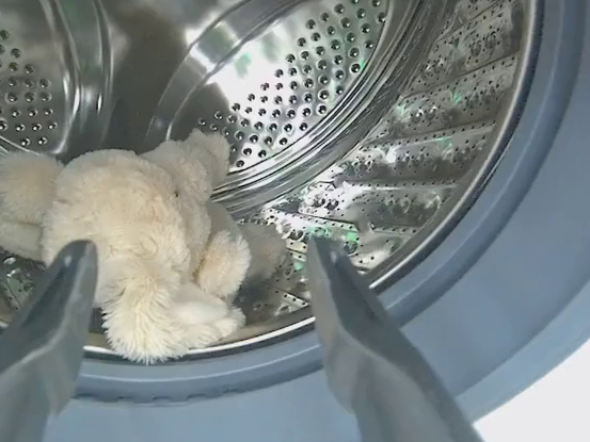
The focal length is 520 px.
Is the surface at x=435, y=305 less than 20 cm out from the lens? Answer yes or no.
No.
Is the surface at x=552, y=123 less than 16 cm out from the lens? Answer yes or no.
No.
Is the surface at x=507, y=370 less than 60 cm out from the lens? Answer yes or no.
Yes.
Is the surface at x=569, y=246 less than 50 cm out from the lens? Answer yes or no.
Yes.
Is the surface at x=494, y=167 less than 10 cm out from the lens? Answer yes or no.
No.
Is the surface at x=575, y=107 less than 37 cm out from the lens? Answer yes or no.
Yes.
